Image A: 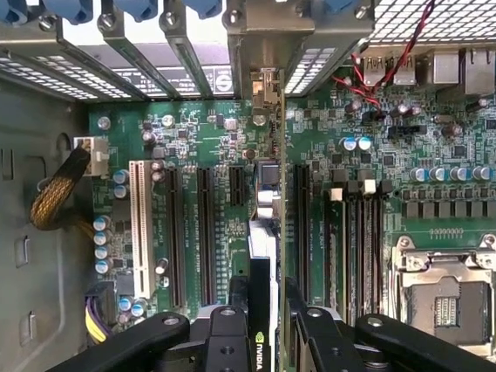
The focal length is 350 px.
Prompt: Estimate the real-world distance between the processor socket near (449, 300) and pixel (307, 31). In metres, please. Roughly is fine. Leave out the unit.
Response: 0.21

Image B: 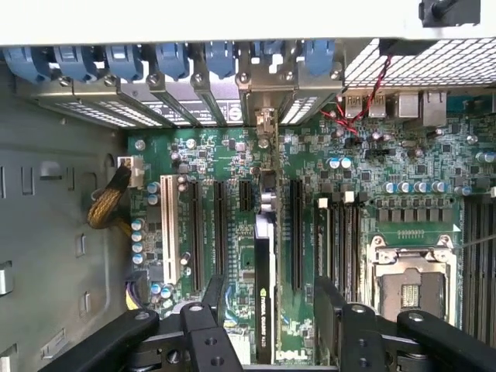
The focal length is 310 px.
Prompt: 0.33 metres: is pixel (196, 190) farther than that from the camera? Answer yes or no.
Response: No

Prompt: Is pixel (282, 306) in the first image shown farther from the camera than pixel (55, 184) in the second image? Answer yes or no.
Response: No

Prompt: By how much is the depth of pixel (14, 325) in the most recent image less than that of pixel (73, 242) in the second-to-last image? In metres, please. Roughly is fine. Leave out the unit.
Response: 0.07

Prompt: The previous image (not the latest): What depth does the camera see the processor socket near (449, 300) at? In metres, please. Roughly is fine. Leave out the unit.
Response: 0.23

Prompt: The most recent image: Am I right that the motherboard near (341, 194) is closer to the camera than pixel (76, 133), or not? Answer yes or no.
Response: No

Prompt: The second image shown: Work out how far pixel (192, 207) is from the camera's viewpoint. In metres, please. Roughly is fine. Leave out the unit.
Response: 0.24

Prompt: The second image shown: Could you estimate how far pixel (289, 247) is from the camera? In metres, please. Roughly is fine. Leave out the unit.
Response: 0.25

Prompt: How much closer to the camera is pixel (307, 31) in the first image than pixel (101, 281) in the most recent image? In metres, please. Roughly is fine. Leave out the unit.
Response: 0.11

